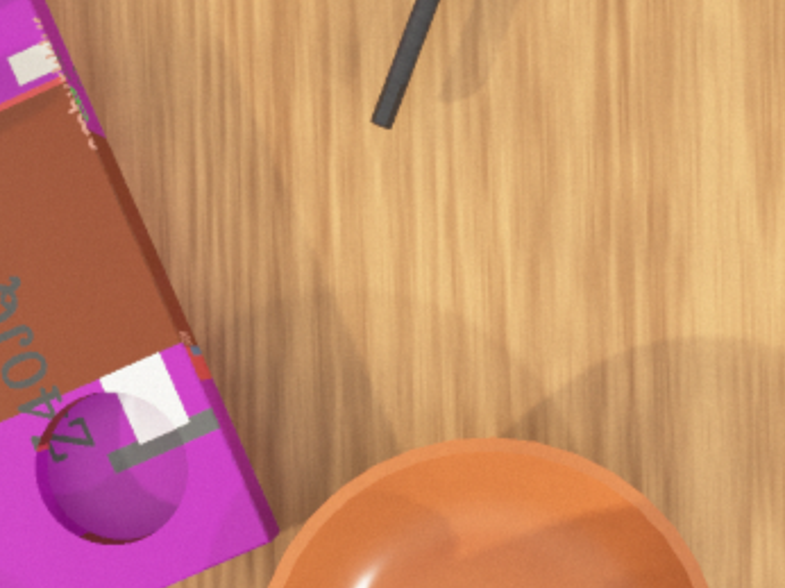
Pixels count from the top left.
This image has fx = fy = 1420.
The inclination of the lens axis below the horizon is 86°.
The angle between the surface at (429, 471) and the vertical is 33°.
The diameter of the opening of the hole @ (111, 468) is 3 centimetres.
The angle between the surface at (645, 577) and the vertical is 44°.
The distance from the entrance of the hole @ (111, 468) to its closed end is 1 centimetre.
